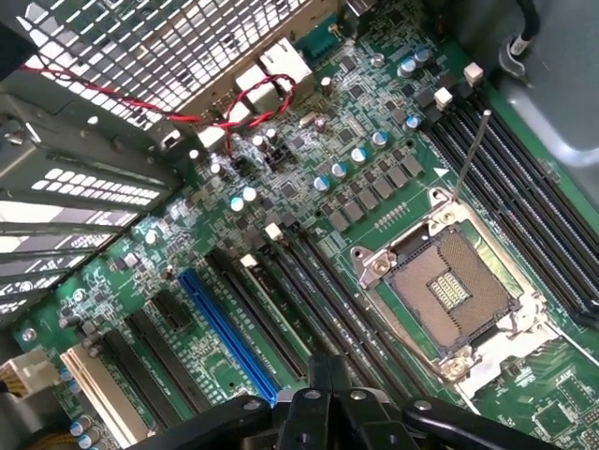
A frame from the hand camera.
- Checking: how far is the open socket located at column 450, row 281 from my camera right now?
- about 20.9 centimeters
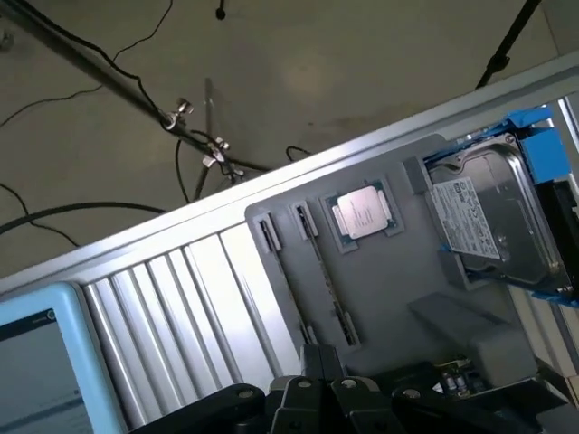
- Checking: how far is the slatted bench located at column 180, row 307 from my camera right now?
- about 35.6 centimeters
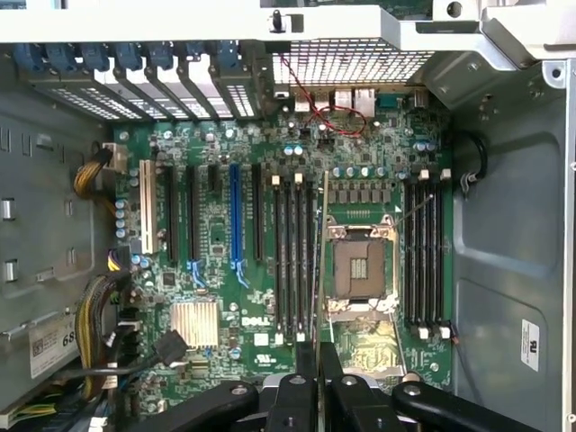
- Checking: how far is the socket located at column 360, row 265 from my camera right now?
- about 34.1 centimeters
